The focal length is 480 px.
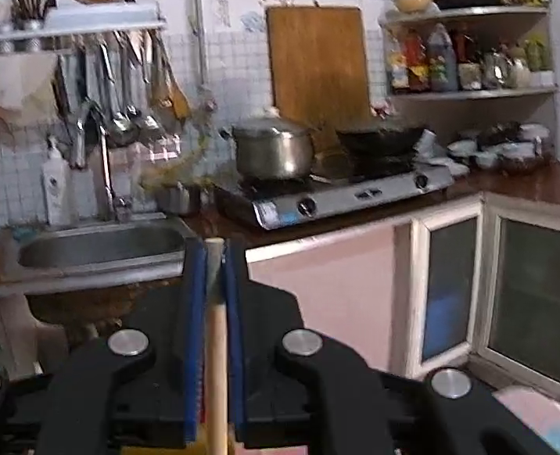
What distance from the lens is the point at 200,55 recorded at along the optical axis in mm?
1570

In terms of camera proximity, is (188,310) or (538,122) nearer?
(188,310)

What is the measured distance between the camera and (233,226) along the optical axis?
139.7cm

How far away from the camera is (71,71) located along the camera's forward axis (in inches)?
53.81

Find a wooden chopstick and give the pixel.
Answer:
(215, 431)

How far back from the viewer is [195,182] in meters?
1.625

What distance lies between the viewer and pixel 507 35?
179.1cm

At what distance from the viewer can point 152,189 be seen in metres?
1.578

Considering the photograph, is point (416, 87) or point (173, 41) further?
point (416, 87)

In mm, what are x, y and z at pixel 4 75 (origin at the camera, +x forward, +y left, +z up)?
(1184, 799, 417)

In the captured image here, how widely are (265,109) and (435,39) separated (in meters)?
0.788

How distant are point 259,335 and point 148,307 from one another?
0.023 meters

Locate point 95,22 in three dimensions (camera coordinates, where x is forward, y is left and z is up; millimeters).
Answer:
(1355, 584, 644)

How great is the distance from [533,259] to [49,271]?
140.2 centimetres

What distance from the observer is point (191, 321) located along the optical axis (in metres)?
0.090

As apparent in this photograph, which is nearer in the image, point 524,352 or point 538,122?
point 524,352

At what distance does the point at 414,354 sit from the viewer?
155.7cm

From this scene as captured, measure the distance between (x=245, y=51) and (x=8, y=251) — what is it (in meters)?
1.071
